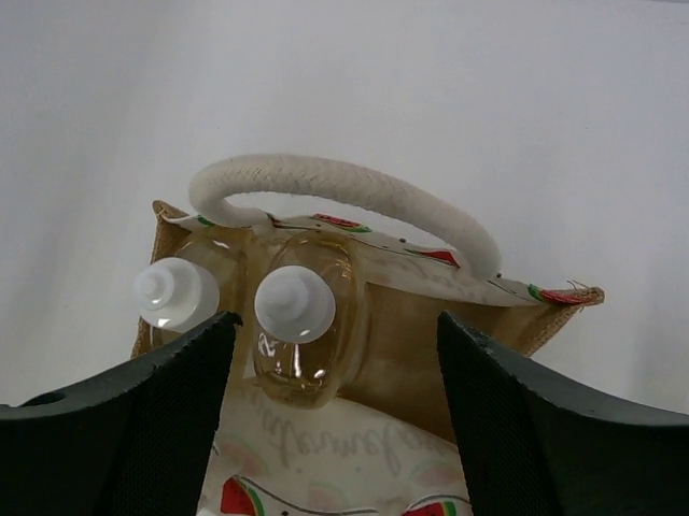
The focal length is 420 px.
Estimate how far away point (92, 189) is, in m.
0.408
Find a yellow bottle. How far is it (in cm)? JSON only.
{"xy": [312, 309], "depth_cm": 16.9}
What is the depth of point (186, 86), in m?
0.427
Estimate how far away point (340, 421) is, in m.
0.280
